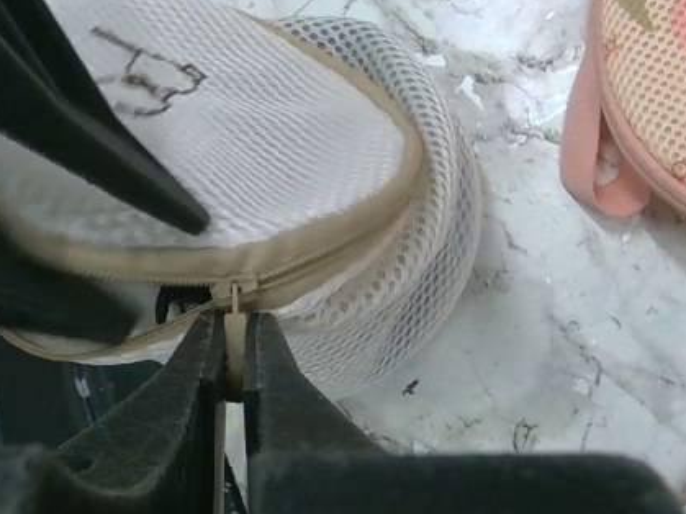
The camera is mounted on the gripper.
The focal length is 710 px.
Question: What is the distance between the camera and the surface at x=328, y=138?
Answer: 170 mm.

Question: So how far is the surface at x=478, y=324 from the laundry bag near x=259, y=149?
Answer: 158 mm.

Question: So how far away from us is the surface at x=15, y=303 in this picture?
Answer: 117 mm.

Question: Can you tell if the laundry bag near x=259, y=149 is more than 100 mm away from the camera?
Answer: Yes.

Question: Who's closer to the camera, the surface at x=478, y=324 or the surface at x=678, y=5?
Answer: The surface at x=678, y=5.

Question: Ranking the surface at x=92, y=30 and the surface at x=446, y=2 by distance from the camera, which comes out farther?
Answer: The surface at x=446, y=2.

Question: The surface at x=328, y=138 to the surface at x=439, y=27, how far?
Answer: 178 mm.

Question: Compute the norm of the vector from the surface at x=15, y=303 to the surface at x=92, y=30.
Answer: 83 mm.

